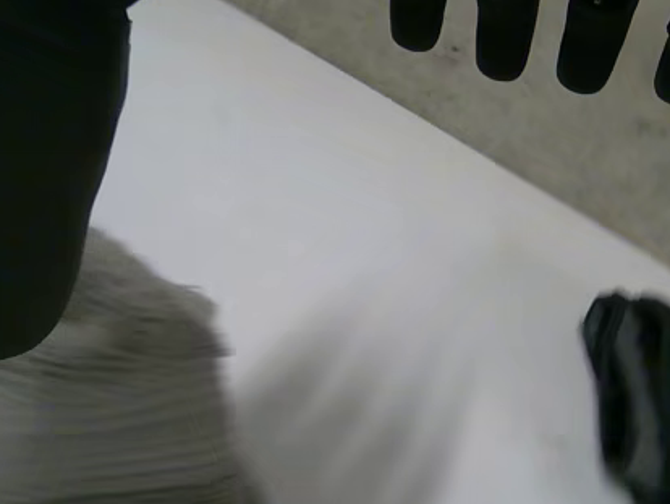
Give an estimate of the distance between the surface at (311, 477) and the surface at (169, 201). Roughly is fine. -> 7 in
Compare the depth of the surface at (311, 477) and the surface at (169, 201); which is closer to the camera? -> the surface at (311, 477)
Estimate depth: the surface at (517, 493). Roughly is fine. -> 11 in
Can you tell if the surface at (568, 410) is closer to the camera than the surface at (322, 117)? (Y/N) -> Y
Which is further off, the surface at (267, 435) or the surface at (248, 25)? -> the surface at (248, 25)
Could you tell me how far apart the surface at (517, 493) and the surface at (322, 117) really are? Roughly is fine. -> 15 in
